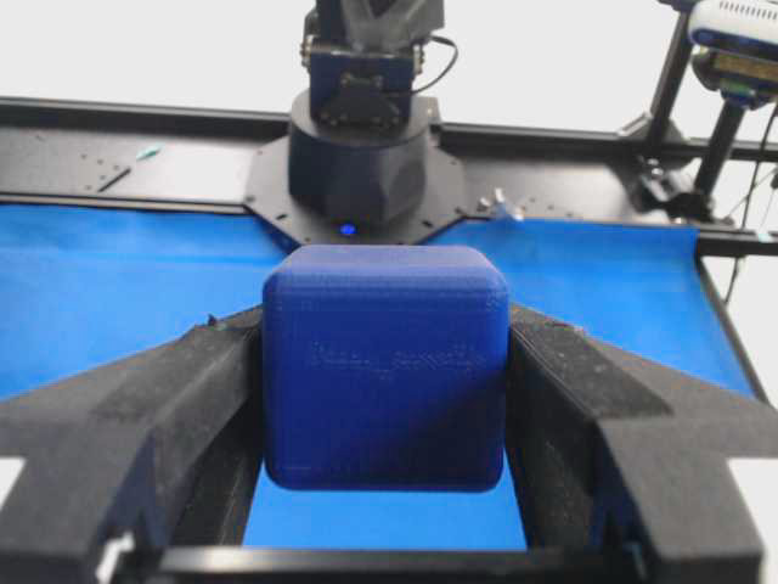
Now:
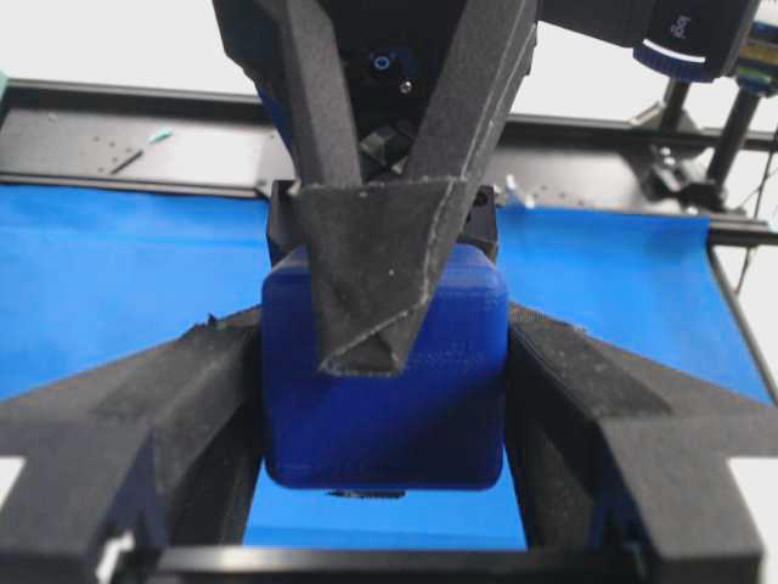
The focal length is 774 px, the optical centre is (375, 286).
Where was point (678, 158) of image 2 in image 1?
[666, 169]
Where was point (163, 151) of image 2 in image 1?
[152, 168]
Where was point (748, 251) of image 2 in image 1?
[736, 261]
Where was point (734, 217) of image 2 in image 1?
[722, 227]
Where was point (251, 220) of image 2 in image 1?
[240, 237]
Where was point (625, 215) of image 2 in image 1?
[614, 227]
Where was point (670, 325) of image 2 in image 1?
[660, 336]
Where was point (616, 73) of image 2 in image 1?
[603, 84]
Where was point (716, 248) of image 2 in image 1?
[705, 259]
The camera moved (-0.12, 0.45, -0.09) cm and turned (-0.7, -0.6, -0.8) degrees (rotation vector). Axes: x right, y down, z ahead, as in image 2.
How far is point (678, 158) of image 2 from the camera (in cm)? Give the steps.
Match in image 1: (666, 169)
Lens distortion: small
Corrected for the turn = (666, 169) rotated by (0.7, 0.6, 0.8) degrees = (678, 163)
Disparity in y = 163 - 158 = 5 px, too small to triangulate
Depth by eye ~ 79.7 cm
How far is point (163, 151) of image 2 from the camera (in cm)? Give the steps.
Match in image 1: (152, 168)
Lens distortion: small
Corrected for the turn = (152, 168) rotated by (0.7, 0.6, 0.8) degrees = (162, 156)
Disparity in y = 156 - 151 = 5 px, too small to triangulate
Depth by eye ~ 75.1 cm
